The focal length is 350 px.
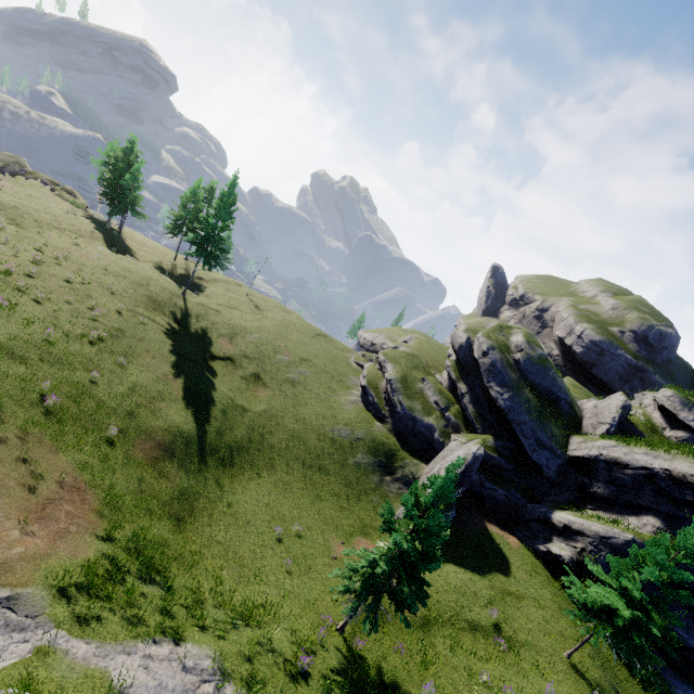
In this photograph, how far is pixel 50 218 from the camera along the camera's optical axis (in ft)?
122

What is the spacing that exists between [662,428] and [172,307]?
48.8 metres

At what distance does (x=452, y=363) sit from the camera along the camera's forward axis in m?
40.7

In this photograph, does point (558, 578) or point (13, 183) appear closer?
point (558, 578)

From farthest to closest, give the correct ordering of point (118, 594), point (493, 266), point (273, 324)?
point (493, 266) > point (273, 324) > point (118, 594)

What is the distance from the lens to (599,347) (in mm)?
48000

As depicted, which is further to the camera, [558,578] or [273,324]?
[273,324]

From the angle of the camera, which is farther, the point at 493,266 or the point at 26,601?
the point at 493,266

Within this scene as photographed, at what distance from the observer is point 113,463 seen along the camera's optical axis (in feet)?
61.2

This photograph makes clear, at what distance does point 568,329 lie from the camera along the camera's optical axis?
52.3 metres

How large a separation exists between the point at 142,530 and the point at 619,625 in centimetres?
2461

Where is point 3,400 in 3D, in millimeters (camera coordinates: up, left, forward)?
(-2456, 15701, 15875)

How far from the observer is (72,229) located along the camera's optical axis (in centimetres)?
3906

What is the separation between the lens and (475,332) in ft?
134

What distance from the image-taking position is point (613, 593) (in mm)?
17734

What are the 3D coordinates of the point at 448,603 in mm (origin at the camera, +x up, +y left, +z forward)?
(-15971, -6314, 21609)

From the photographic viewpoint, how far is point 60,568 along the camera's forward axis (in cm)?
1158

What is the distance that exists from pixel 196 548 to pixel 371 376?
26.0 m

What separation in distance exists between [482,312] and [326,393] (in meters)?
44.8

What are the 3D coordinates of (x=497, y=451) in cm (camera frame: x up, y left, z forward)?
(-973, -1397, 3228)

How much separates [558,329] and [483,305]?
60.5ft

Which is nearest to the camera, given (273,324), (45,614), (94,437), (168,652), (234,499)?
(45,614)

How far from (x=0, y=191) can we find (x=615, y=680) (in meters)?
68.4
